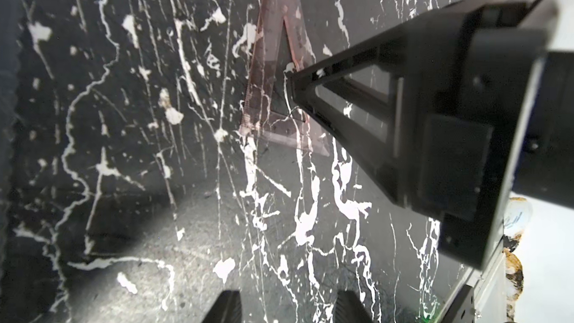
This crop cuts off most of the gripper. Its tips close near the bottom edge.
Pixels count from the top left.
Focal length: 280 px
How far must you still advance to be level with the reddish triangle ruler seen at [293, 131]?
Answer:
0.090m ahead.
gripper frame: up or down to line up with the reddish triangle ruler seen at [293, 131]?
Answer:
Move the gripper up.
